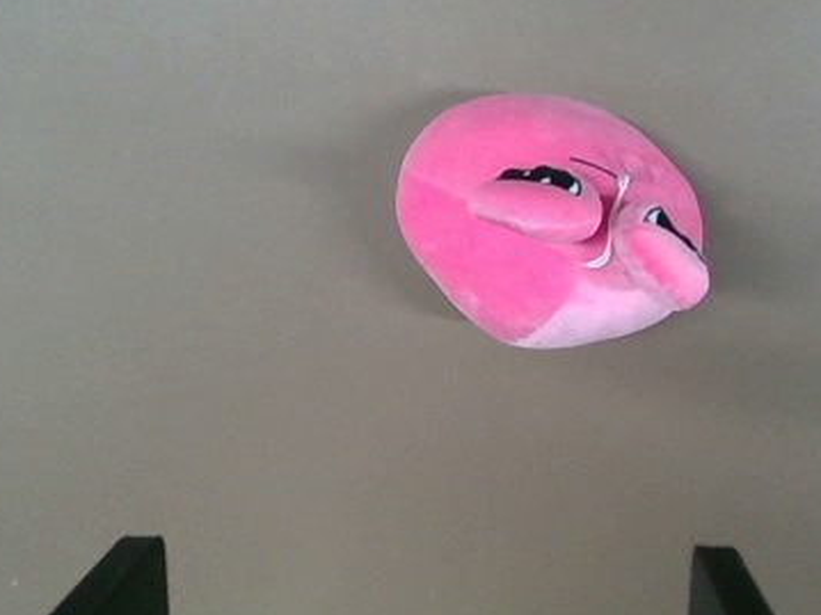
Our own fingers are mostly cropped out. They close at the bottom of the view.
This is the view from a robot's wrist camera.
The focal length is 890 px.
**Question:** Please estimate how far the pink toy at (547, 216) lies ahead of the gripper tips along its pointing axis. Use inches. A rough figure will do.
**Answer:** 10 inches

